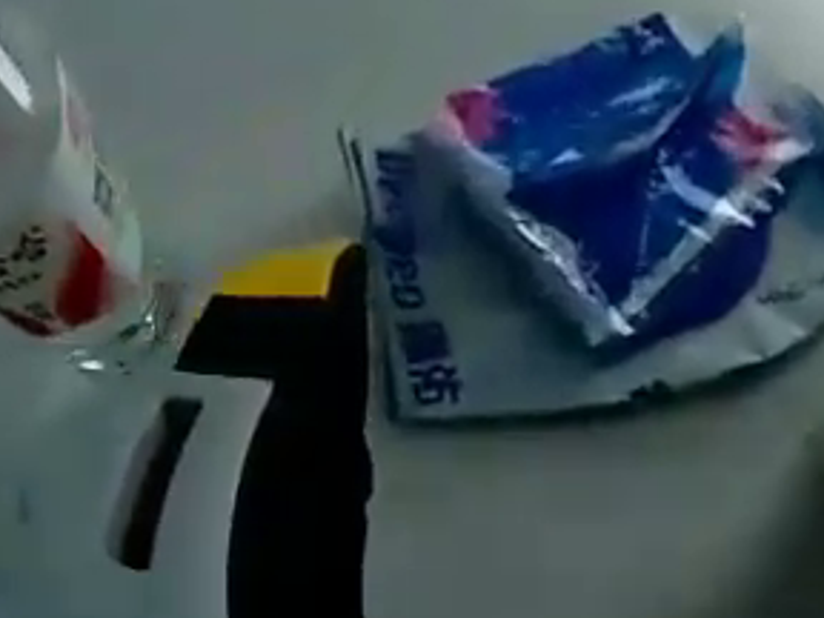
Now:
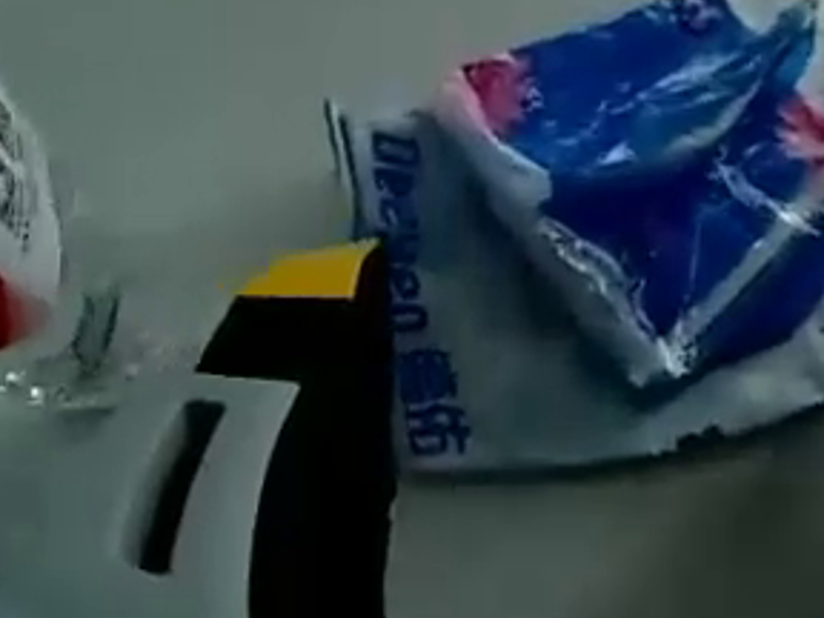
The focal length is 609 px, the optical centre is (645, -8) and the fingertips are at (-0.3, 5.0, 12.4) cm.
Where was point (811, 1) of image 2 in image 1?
[738, 27]
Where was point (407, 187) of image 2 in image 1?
[405, 191]
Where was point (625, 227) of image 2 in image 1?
[579, 218]
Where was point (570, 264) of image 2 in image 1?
[535, 245]
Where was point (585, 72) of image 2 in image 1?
[549, 96]
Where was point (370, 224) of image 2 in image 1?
[376, 222]
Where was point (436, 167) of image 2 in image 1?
[427, 175]
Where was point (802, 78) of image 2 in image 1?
[736, 92]
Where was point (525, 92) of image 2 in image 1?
[499, 114]
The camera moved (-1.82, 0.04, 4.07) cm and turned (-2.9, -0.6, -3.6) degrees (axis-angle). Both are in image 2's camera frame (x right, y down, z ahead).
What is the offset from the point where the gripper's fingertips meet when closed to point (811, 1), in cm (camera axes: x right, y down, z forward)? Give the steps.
Match in image 1: (738, 27)
Lens distortion: small
Corrected for the turn = (738, 27) rotated by (2.9, 0.6, 3.6) degrees = (743, 2)
Disparity in x = 743 - 811 = -68 px
Pixels from centre = 743 - 645 = 98 px
Depth = (focal length * move right - pixels from centre * move ahead) / disparity = (609 * (-1.82) - 98 * 4.07) / (-68) = (-1108.38 - 398.86) / (-68) = -1507.24 / (-68) = 22.2 cm
Right of the camera: about 6.2 cm
Down from the camera: about 0.3 cm
Offset = (right, down, depth) - fingertips = (6.2, 0.3, 22.2) - (-0.3, 5.0, 12.4) = (6.5, -4.7, 9.8) cm
Between the fingers? no
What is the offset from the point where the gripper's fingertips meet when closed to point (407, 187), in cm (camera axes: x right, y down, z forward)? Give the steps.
Match in image 1: (405, 191)
Lens distortion: too large to triangulate
Estimated depth: about 14.9 cm
Right of the camera: about -6.4 cm
Down from the camera: about 5.3 cm
Offset = (right, down, depth) - fingertips = (-6.4, 5.3, 14.9) - (-0.3, 5.0, 12.4) = (-6.1, 0.3, 2.5) cm
Between the fingers? no
